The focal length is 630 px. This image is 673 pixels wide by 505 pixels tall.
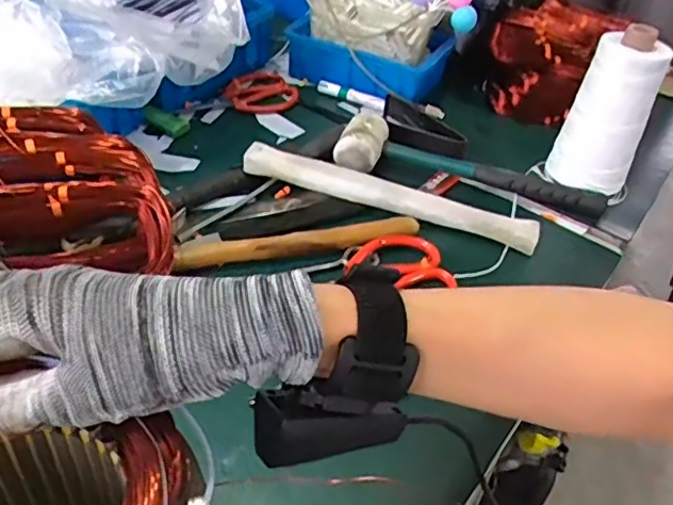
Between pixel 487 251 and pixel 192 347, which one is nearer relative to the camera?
pixel 192 347

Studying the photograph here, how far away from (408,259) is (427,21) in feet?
1.020

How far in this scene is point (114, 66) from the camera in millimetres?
626

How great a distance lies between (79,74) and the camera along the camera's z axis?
24.51 inches

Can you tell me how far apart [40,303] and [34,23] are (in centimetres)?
50.3

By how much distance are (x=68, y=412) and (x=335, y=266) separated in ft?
1.173

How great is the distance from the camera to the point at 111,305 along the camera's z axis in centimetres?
23.2

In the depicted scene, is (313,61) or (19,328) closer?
(19,328)

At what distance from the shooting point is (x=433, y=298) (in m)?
0.261

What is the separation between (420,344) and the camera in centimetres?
26.2

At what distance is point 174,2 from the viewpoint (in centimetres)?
73.4

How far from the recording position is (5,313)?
230mm

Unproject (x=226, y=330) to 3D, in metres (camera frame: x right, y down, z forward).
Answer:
(-0.041, 0.029, 0.236)

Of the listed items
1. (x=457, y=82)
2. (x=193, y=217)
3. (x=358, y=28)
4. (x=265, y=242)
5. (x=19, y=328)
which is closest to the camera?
(x=19, y=328)

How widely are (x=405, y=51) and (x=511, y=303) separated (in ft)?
1.746

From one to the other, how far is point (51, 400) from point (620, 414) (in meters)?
0.239

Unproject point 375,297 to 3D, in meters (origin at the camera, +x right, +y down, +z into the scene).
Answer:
(0.016, 0.018, 0.255)

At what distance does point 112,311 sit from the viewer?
23.1 cm

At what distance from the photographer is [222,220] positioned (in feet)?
1.990

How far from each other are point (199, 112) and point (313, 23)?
0.179m

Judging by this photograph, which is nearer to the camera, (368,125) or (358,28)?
(368,125)

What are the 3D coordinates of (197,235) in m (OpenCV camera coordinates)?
(-0.129, -0.015, 0.582)

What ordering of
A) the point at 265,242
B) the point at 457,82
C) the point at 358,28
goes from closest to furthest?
1. the point at 265,242
2. the point at 358,28
3. the point at 457,82
